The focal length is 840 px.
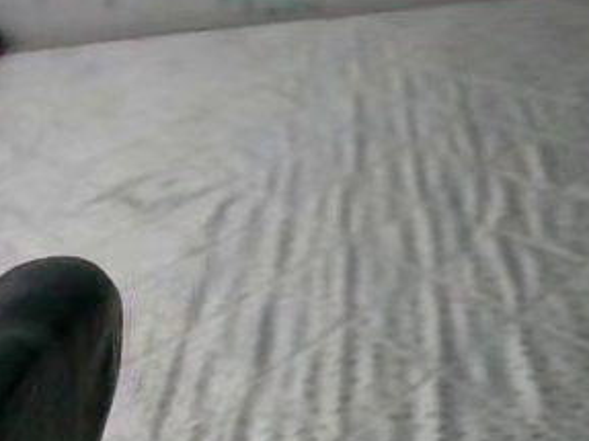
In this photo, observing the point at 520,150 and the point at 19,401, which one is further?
the point at 520,150

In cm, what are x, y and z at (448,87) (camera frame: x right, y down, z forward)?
(19.6, -16.9, 106.5)

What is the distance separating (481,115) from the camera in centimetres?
98.4

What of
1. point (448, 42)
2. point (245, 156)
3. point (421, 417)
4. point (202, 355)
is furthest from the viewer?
point (448, 42)

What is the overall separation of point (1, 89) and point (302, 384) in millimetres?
869

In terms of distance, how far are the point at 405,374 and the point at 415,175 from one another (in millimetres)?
309

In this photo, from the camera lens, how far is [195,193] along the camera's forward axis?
0.922 metres

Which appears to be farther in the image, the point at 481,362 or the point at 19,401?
the point at 481,362

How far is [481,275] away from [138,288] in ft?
1.035

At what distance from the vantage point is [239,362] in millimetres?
673

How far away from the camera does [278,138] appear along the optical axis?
101.3 cm

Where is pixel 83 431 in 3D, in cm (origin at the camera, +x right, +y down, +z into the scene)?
(-2.4, 2.4, 9.3)

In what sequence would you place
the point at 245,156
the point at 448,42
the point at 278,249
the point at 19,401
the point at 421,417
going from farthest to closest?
the point at 448,42
the point at 245,156
the point at 278,249
the point at 421,417
the point at 19,401

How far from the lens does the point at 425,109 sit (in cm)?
102.1

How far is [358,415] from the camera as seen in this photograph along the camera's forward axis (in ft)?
1.974

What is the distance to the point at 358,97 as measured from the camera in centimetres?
108.0

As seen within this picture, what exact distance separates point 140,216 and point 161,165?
0.117 m

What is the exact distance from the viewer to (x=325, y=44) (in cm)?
126.6

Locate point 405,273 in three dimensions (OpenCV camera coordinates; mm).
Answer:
(99, 48, 742)

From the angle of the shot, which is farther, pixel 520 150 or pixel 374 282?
pixel 520 150

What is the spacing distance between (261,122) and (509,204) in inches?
14.49

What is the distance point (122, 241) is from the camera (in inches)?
34.03

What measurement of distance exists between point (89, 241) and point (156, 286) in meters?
0.130
